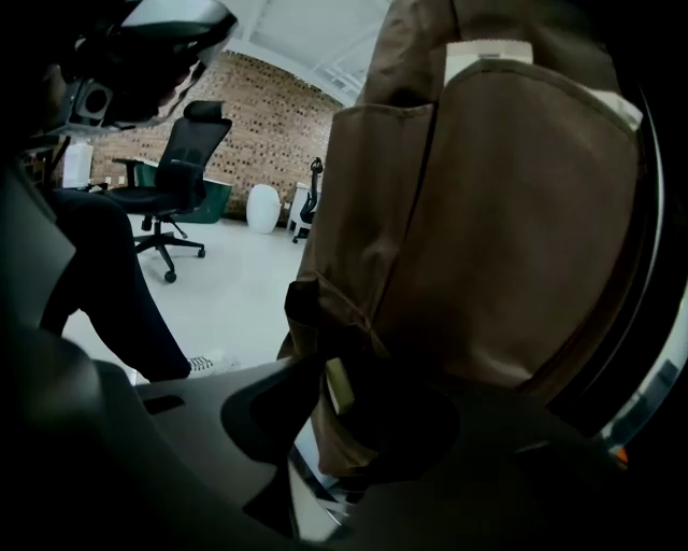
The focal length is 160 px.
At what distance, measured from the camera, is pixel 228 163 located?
1692mm

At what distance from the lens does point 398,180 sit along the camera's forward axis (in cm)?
10.7

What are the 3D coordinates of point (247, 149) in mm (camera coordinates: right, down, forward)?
(-1326, -1730, 1729)

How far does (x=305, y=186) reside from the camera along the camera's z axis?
2344 millimetres

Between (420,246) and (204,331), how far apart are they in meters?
0.854

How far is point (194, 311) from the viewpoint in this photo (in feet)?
2.043

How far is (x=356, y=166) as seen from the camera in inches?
4.82

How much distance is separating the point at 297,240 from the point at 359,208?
2.083m

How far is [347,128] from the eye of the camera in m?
0.114

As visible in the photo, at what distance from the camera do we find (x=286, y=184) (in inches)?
89.95

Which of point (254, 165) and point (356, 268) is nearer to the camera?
point (356, 268)

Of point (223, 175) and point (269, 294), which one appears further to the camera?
point (223, 175)

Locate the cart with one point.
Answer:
(517,214)

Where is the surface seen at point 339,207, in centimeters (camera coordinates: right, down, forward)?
(-0.4, -6.4, 15.0)

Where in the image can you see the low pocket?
[360, 322]

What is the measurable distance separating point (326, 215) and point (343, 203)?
28 mm

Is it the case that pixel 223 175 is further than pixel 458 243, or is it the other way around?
pixel 223 175

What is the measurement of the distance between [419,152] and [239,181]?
2.677 m

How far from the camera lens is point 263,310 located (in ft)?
2.749
